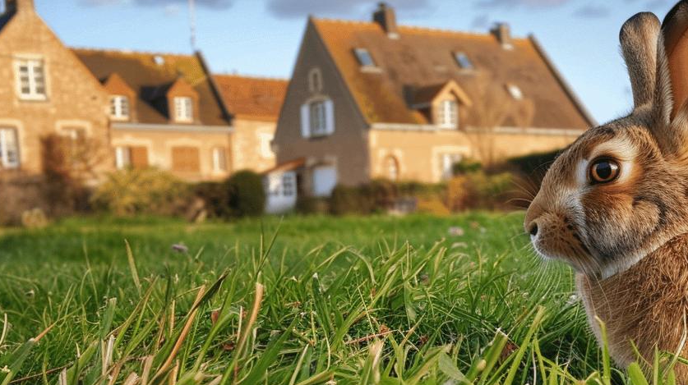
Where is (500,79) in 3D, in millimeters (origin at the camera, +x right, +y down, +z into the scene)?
(7665, -5569, 37917)

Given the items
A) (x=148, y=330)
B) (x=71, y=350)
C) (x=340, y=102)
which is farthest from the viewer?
(x=340, y=102)

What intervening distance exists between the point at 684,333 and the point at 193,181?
3633 centimetres

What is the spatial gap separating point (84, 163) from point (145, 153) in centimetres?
690

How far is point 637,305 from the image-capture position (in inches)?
79.5

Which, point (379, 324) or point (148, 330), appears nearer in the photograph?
point (148, 330)

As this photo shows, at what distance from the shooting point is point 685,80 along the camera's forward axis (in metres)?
2.09

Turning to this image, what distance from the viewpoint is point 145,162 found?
41.7 metres

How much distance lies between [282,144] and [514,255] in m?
37.9

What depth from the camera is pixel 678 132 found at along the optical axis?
2.11 m

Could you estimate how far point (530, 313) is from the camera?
2.38m

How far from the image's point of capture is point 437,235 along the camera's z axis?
7.64 metres

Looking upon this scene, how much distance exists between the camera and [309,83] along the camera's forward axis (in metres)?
38.0

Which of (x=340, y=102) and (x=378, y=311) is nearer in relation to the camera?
(x=378, y=311)

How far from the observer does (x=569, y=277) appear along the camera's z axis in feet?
9.82

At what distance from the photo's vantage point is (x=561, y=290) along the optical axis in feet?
9.23

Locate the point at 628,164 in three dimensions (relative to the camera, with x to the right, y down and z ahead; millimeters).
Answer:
(789, -79, 2100)

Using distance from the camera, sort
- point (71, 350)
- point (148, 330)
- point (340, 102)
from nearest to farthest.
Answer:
point (148, 330), point (71, 350), point (340, 102)

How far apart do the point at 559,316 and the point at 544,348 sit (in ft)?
0.52

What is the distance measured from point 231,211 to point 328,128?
8.52 metres

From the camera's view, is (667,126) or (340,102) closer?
(667,126)

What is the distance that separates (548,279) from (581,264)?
25.6 inches

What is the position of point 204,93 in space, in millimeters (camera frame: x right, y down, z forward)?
(-7603, -5409, 44556)
